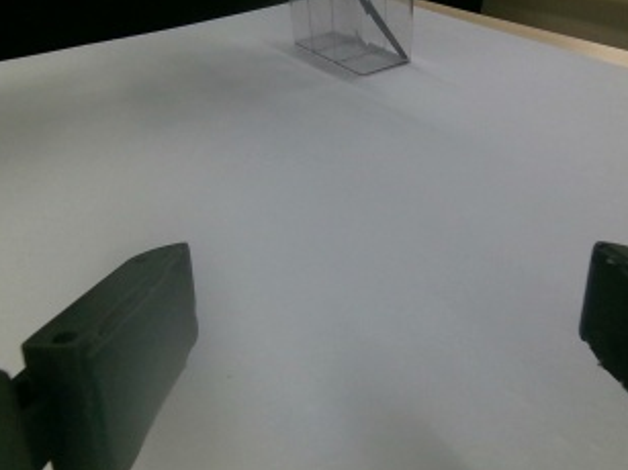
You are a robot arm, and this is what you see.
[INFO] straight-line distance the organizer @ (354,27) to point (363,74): 0.039 m
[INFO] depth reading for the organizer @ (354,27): 0.363 m
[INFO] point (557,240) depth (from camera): 0.207 m
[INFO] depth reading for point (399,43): 0.385 m
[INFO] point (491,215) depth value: 0.227 m
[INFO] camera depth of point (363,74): 0.386 m
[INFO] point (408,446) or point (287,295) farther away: point (287,295)
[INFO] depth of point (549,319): 0.173 m
